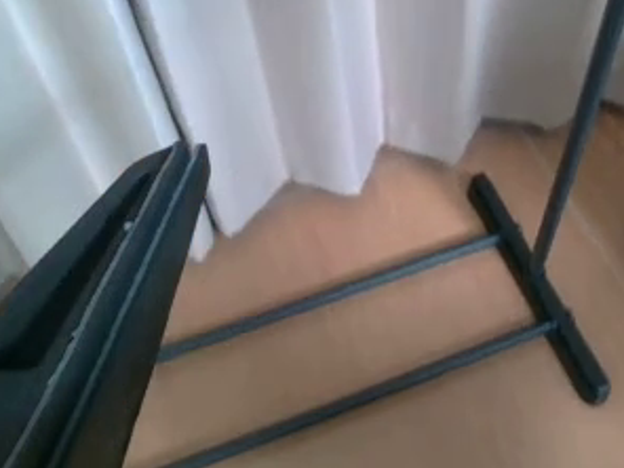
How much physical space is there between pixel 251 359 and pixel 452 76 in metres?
0.50

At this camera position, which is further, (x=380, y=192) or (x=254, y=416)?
(x=380, y=192)

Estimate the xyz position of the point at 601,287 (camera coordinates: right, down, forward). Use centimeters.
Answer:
(44.6, 8.3, 102.2)

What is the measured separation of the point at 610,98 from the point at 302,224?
0.59 meters

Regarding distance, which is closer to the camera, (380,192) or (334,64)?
(334,64)

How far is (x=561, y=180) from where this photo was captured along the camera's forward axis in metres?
0.80

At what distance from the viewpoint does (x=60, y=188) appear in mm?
930

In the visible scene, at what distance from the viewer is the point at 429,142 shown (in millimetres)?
1114

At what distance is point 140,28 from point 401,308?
0.54 metres

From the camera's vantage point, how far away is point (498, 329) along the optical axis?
100.4 centimetres

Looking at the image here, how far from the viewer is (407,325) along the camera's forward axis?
1025 mm

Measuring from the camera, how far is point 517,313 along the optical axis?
101.5 centimetres

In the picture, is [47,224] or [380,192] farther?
[380,192]

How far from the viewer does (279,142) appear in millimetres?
1036

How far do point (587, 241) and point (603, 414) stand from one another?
0.28 metres

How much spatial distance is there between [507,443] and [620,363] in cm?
20.8

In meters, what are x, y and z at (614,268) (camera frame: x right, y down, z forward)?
(0.474, 0.055, 1.037)

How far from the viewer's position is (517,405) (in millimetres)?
941

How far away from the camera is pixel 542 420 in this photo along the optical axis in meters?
0.92

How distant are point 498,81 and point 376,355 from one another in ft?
1.60

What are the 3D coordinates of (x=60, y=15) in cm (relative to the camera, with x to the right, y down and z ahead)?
(-25.4, -22.4, 73.0)
